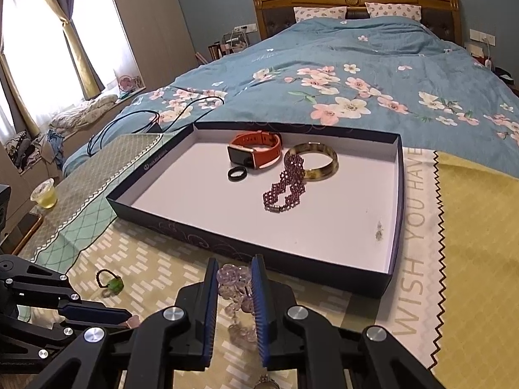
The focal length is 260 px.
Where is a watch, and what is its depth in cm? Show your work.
Pixel: (242, 154)
Endpoints: (227, 149), (280, 149)
Size in the image = 280 - 227 = 53 px
Actual size ~ 6.4 cm
Depth = focal length * actual size / size in the image = 260 * 6.4 / 53 = 31.4 cm
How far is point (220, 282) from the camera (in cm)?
12.9
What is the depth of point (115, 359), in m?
0.065
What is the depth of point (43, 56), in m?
1.632
